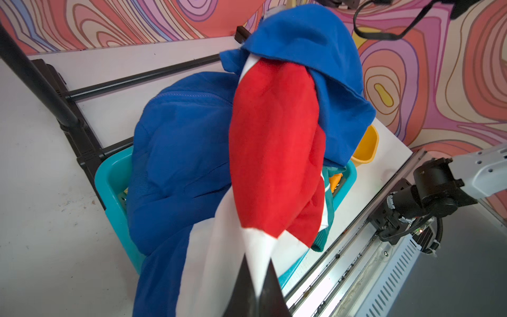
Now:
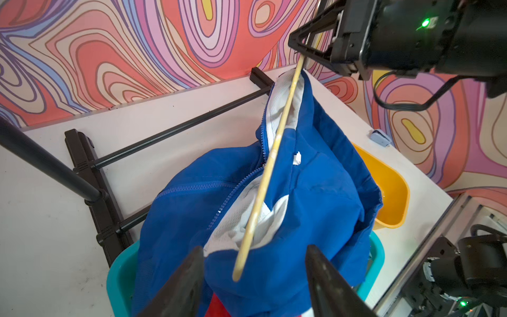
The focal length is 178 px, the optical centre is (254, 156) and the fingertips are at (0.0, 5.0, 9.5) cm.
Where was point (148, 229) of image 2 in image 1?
[144, 124]
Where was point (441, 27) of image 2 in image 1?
out of view
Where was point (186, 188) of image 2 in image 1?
[178, 94]
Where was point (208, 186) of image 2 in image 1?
[199, 95]
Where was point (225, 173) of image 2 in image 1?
[215, 89]
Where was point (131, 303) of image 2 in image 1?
[125, 200]
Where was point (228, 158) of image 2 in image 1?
[215, 78]
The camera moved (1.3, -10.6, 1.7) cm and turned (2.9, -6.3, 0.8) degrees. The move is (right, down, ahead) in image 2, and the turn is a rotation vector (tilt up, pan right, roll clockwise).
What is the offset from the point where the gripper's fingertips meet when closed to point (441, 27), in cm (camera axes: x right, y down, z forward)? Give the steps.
In image 1: out of view, so can't triangulate
Depth ~ 14.2 cm
Right of the camera ~ 15.0 cm
Down from the camera ~ -9.7 cm
From the fingertips = (right, down, depth) - fingertips = (15.0, -9.7, 14.2) - (0.0, 5.0, 9.5) = (15.0, -14.7, 4.7) cm
If I closed now, would that point be between the fingertips? no
